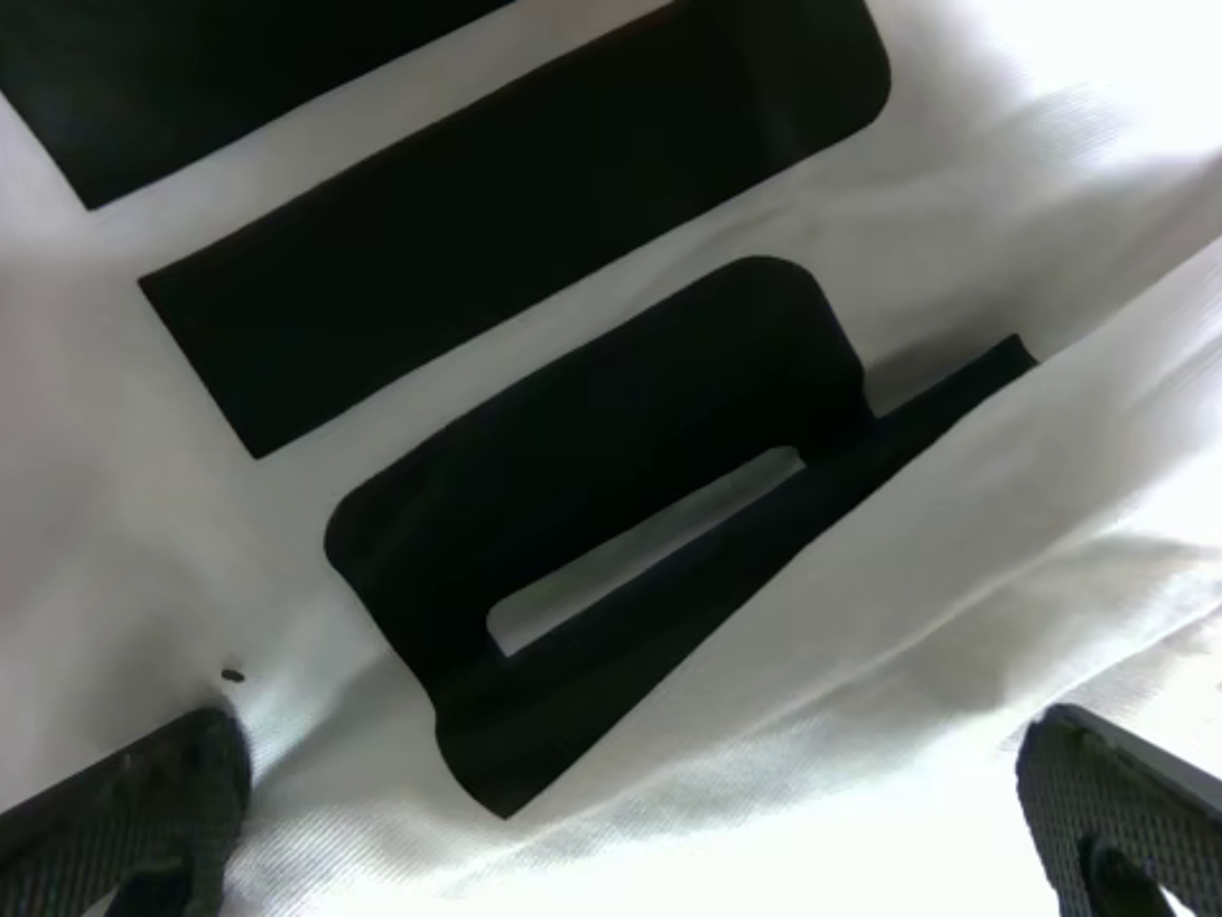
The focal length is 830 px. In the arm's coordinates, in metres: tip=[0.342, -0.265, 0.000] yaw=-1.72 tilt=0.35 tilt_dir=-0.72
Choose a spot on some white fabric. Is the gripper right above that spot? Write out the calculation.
White fabric: at (72, 556)
Where the gripper would land: (622, 740)
Gap right in the picture ≈ -0.060 m
Gap up in the picture ≈ 0.022 m
Picture right, in the arm's axes = (cos(yaw), sin(yaw)) = (cos(-1.72), sin(-1.72)) = (-0.149, -0.989)
Picture up, in the arm's axes = (-sin(yaw), cos(yaw)) = (0.989, -0.149)
Move = gap right · picture right + gap up · picture up = -0.060 · (-0.149, -0.989) + 0.022 · (0.989, -0.149) = (0.031, 0.056) m
Goal = tip + move = (0.342, -0.265) + (0.031, 0.056) = (0.373, -0.209) m
Distance to move = √(0.031² + 0.056²) = 0.064 m
Lined up (within 0.02 m)? 0.064 ≥ 0.02, so no
